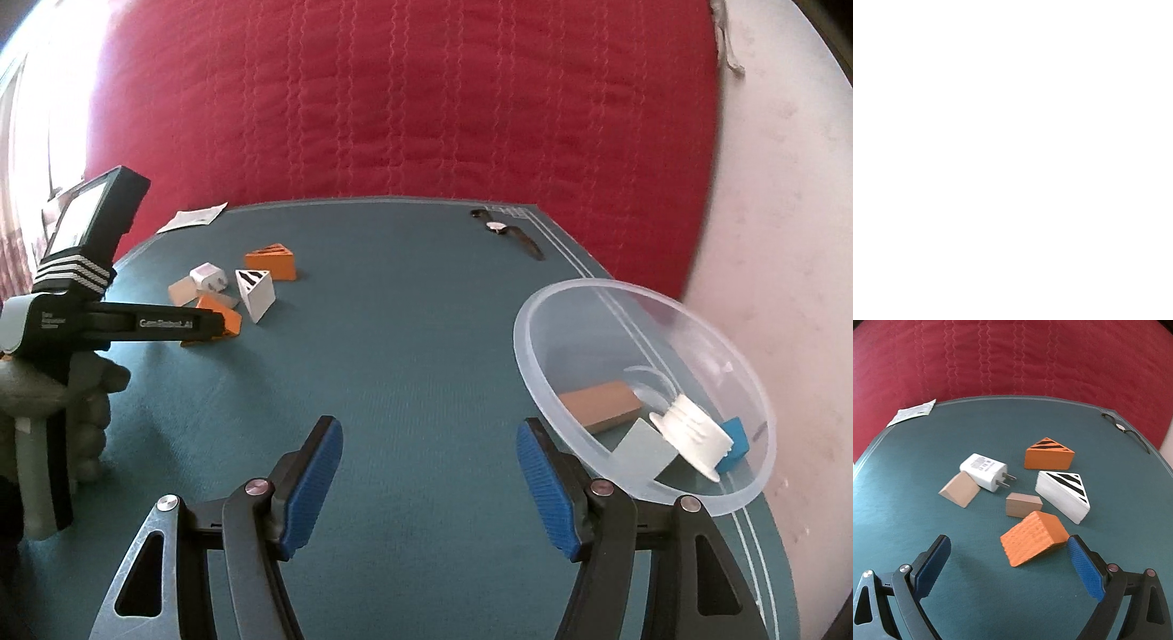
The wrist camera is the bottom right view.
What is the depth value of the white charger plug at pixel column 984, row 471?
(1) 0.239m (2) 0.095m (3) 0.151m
(3) 0.151m
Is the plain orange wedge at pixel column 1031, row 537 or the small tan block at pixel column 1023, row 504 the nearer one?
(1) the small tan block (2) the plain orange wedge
(2) the plain orange wedge
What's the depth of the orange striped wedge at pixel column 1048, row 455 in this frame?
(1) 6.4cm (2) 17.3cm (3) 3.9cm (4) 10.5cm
(2) 17.3cm
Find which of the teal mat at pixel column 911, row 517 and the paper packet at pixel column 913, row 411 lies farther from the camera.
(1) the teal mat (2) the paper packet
(2) the paper packet
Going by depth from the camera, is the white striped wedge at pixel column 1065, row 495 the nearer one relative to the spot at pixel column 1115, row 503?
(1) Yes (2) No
(1) Yes
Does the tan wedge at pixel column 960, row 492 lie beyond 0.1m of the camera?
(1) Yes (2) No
(1) Yes
